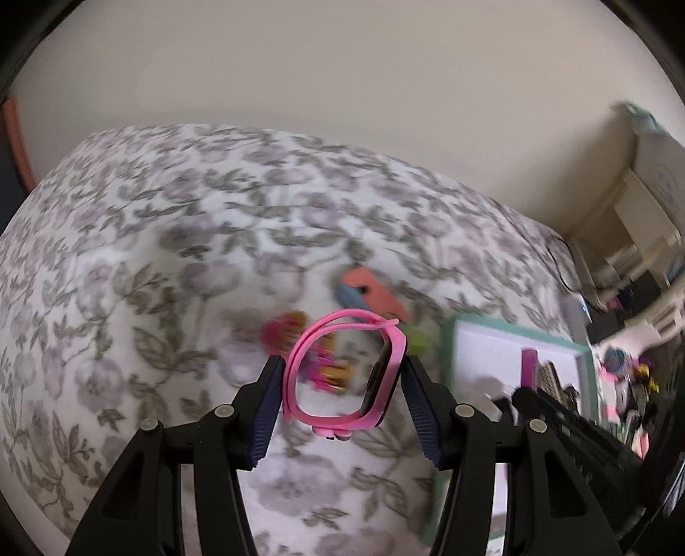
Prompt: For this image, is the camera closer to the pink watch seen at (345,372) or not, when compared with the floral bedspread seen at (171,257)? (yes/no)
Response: Yes

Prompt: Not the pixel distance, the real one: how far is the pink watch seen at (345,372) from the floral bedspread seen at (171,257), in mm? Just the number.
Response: 221

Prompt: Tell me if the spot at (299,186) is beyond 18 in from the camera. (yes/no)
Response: No

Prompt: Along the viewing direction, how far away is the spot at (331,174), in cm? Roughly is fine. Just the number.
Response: 36

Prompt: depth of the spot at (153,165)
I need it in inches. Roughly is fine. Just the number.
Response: 12

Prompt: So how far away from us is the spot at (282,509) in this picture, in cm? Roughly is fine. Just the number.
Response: 15

